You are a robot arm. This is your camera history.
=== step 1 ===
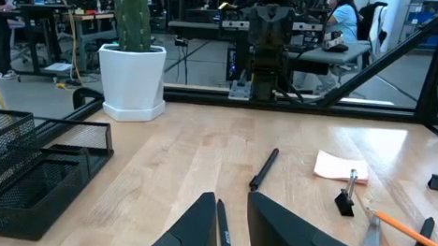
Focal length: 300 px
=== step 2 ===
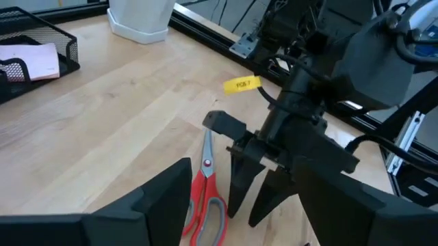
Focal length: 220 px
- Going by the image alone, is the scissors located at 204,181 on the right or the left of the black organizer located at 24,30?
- Right.
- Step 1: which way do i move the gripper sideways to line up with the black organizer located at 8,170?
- Left.
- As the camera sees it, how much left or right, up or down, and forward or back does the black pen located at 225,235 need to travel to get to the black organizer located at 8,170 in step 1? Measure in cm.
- 24.9 centimeters to the left / 6.6 centimeters up / 2.8 centimeters forward.
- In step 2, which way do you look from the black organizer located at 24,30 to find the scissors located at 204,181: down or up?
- Down.
